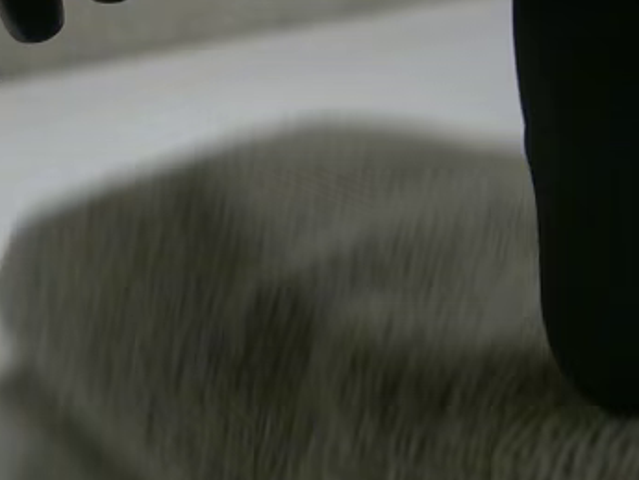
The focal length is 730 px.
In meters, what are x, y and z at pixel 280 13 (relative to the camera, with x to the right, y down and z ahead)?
(-0.041, -0.230, 0.747)

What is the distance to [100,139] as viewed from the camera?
0.455 meters

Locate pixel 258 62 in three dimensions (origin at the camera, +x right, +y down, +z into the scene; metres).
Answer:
(-0.054, -0.153, 0.630)

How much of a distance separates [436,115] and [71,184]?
22.8cm

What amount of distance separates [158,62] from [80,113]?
0.160 meters

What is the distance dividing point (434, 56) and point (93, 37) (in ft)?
1.000

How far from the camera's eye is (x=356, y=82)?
54.3 centimetres

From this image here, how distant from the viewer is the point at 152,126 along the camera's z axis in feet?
1.552

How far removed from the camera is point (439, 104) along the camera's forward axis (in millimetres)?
489

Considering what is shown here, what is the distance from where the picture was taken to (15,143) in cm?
46.1

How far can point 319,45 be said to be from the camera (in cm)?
67.8

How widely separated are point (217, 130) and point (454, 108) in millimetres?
153

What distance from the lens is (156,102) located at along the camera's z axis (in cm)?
53.1

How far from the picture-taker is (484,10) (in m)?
0.802

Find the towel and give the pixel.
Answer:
(365,425)
